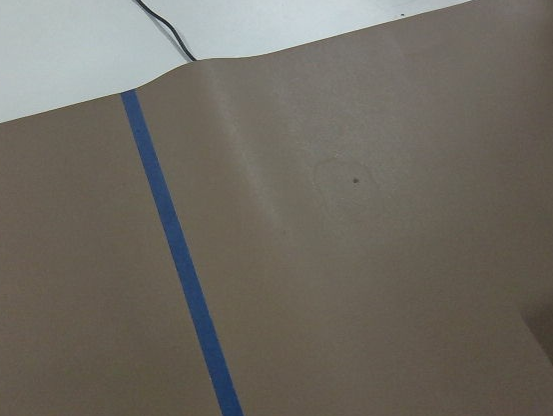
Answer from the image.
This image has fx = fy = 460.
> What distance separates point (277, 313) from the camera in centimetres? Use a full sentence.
From the viewpoint of this photo, point (277, 313) is 26.6cm away.
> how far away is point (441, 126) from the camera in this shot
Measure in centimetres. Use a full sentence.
From the viewpoint of this photo, point (441, 126) is 32.6cm away.
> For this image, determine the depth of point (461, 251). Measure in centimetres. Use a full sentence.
The z-distance from the camera to point (461, 251) is 28.9cm.
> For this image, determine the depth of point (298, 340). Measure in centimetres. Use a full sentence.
Seen from the camera, point (298, 340) lies at a depth of 26.1cm.
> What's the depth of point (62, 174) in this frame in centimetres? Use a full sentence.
The estimated depth of point (62, 174) from the camera is 29.1cm.
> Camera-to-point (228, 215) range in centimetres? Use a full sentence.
The photo places point (228, 215) at a depth of 28.8cm.
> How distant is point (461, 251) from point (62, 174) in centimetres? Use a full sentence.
Between point (62, 174) and point (461, 251), the distance is 25.4cm.
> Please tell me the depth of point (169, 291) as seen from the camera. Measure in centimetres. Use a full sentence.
Measured from the camera, point (169, 291) is 26.6cm away.
